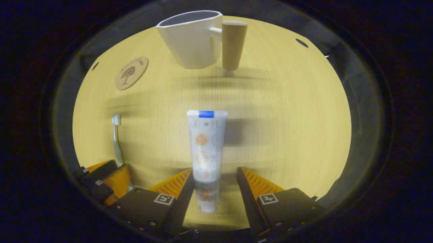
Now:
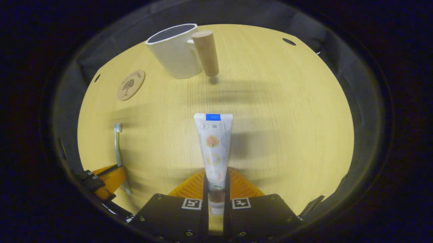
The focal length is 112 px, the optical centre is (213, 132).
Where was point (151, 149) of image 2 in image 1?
[155, 146]
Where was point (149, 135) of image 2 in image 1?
[152, 130]
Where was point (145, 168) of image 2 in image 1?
[148, 166]
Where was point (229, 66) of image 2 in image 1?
[244, 60]
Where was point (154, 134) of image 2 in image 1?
[159, 130]
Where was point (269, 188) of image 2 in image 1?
hidden
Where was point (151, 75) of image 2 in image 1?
[155, 62]
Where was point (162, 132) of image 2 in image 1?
[168, 128]
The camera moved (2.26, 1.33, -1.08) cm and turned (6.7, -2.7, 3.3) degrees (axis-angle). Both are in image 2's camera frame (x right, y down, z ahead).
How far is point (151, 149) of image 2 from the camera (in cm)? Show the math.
In image 1: (155, 146)
Lens distortion: too large to triangulate
Estimated depth ≈ 15.0 cm
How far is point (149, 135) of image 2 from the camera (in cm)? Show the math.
In image 1: (152, 130)
Lens distortion: too large to triangulate
Estimated depth ≈ 15.3 cm
